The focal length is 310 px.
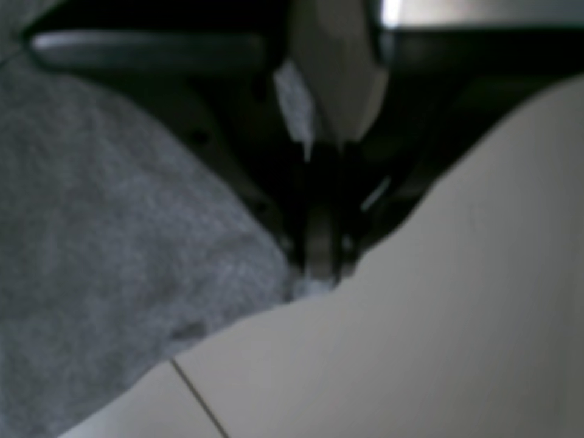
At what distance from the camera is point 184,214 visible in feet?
0.499

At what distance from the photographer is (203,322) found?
0.521 ft

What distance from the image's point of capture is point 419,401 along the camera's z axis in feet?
0.545

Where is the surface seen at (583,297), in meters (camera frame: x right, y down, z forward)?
(0.157, 0.042, 0.160)

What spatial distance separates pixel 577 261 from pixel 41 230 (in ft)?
0.846

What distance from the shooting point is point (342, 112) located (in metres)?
0.147

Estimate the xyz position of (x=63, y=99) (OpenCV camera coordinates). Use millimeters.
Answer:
(-92, -49, 145)

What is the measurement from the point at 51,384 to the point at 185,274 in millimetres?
76

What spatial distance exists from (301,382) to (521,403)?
122 millimetres

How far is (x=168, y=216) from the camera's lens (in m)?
0.152

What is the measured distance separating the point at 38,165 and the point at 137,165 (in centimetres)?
3.8

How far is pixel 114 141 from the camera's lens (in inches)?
5.83

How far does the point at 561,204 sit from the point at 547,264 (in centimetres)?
3.2

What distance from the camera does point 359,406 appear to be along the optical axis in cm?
16.6

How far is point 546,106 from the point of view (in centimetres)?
14.8

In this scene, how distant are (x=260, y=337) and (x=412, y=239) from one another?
9.2 centimetres

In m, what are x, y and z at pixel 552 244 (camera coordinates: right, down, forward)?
(0.137, 0.014, 0.156)

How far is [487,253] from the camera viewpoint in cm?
15.6
